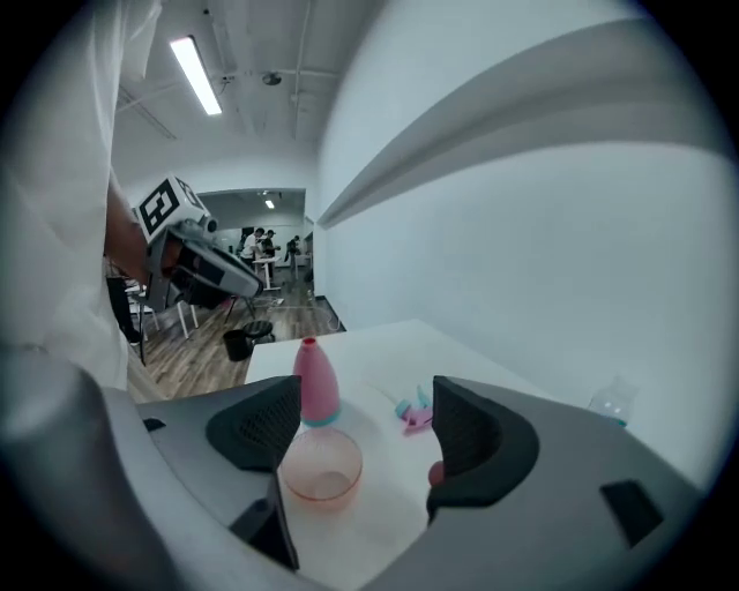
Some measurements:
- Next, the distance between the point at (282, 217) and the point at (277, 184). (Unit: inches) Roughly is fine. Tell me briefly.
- 83 inches or so.
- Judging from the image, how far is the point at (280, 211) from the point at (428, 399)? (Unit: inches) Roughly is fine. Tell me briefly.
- ~221 inches
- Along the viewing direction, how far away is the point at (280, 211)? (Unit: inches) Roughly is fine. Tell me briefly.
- The depth is 177 inches.
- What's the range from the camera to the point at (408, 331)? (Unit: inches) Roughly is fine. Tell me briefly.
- It's 23 inches away.
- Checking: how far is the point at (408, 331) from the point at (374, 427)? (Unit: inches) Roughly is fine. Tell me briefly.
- Straight line: 15 inches.
